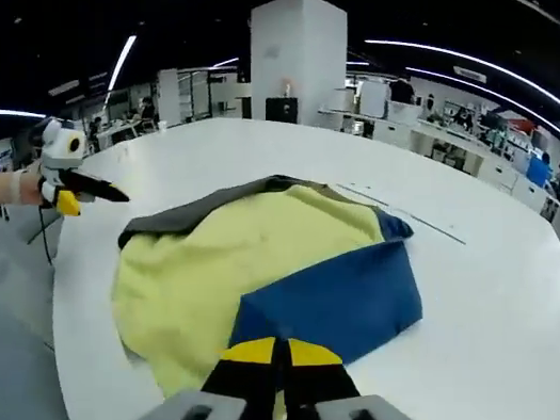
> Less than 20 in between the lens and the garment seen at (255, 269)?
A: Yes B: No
A: Yes
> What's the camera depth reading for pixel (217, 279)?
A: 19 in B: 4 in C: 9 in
C: 9 in
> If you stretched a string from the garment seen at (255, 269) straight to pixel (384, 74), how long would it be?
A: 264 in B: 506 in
A: 264 in
